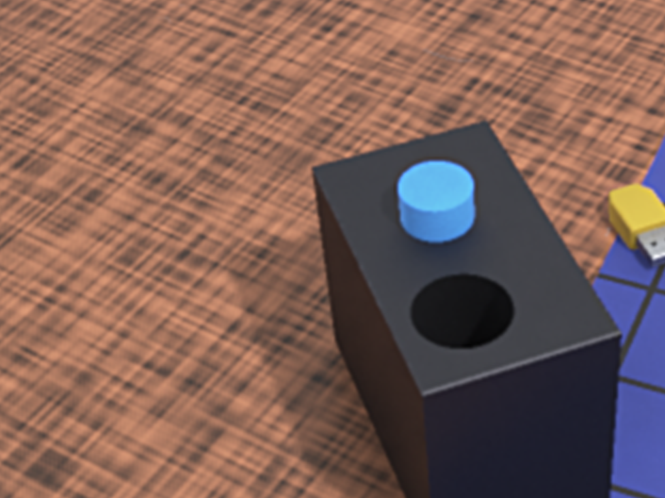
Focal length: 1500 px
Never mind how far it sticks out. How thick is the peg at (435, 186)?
Around 20 millimetres
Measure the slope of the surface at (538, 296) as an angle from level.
Around 0 degrees
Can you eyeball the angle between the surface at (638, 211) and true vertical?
Around 89 degrees
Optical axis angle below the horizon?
Around 44 degrees
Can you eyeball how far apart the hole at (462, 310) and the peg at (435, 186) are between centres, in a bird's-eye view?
Around 36 millimetres
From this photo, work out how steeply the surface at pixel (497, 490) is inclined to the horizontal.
Around 90 degrees
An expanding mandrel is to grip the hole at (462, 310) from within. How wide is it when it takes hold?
Around 26 millimetres
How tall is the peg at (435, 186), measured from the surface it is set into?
Around 11 millimetres
